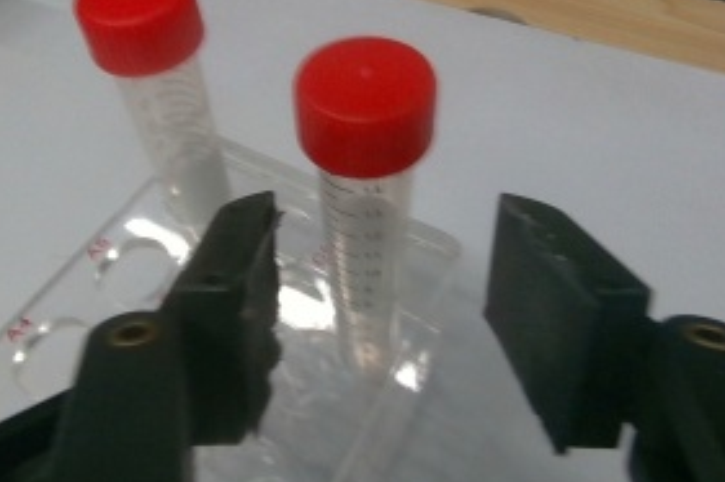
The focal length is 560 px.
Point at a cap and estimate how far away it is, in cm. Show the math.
Pixel: (365, 81)
Opposite edges: (295, 106), (434, 106)
Apparent size = 434 - 295 = 139 px
Real size: about 1.9 cm
Depth = focal length * real size / apparent size = 560 * 1.9 / 139 = 7.7 cm
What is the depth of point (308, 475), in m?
0.16
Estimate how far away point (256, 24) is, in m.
0.30
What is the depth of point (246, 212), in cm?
9.7
